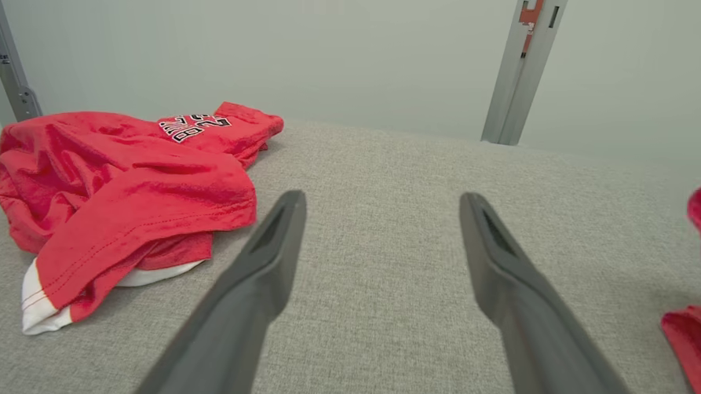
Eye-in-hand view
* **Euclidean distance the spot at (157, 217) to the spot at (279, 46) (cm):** 55.0
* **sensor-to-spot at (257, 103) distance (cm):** 77.1
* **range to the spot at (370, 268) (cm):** 25.6
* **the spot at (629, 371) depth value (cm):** 20.5
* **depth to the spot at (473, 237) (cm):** 9.1
